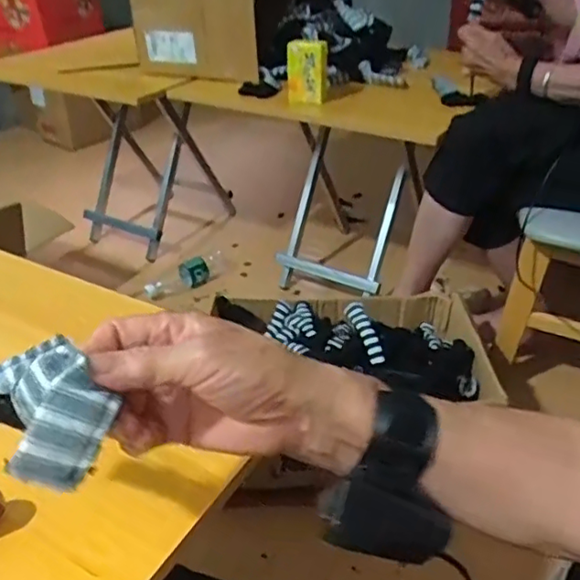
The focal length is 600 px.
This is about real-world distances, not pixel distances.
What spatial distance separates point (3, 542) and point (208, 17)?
1020 millimetres

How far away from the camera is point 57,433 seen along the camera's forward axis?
0.941 feet

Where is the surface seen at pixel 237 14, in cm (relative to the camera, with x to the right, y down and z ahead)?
(-9.6, -50.5, 110.4)

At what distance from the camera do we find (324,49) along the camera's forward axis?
41.53 inches

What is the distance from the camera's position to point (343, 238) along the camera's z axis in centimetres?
182.0

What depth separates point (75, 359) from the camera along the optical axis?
0.297 meters

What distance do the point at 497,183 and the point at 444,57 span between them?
0.402 m

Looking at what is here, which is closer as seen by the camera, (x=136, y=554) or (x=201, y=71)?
(x=136, y=554)

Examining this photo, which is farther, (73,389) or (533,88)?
(533,88)

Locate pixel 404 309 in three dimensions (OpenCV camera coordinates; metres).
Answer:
(0.217, 0.037, 1.137)

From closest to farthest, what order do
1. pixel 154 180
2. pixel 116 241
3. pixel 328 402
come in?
pixel 328 402 → pixel 116 241 → pixel 154 180

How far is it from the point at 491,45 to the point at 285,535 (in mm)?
845

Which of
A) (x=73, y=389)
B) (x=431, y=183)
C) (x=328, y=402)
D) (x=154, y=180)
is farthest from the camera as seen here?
(x=154, y=180)

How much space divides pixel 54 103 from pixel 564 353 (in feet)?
6.142

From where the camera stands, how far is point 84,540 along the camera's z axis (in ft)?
1.247

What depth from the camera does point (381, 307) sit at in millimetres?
1128

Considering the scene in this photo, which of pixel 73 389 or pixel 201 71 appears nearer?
pixel 73 389

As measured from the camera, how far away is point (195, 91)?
1328 mm

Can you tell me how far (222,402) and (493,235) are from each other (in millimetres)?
963

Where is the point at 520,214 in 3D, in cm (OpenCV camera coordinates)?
(39.7, -13.0, 104.0)

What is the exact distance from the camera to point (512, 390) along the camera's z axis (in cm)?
126.5

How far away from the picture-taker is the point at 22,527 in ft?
1.257

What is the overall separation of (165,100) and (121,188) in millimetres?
619
